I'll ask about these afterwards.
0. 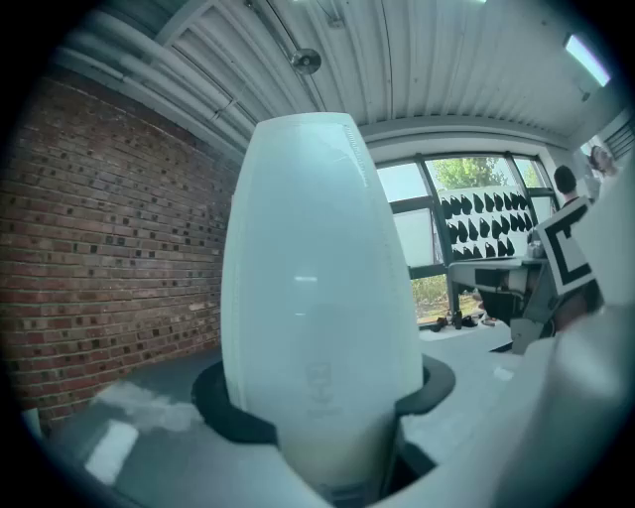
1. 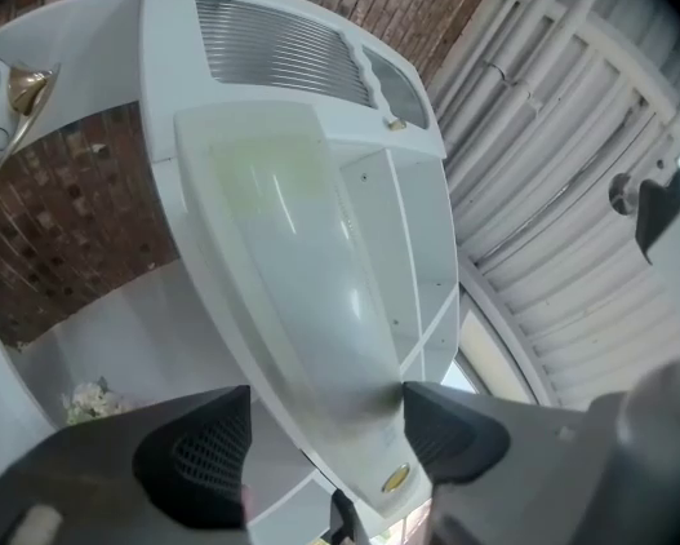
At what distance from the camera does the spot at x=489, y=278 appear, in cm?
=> 135.7 centimeters
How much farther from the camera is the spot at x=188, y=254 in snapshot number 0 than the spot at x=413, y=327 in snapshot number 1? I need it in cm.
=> 43.9 centimeters
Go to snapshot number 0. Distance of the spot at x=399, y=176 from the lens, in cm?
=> 167.9 centimeters
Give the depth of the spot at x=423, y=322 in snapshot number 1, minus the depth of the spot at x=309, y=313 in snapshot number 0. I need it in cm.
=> 38.8 centimeters
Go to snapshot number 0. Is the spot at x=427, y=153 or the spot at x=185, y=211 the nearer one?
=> The spot at x=185, y=211
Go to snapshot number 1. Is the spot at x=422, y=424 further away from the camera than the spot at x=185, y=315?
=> Nope
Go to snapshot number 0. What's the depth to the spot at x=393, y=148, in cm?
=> 146.3 centimeters
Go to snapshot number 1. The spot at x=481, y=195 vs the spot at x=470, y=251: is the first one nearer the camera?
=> Yep
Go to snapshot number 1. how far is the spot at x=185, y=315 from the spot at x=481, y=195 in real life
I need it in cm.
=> 181.4 centimeters
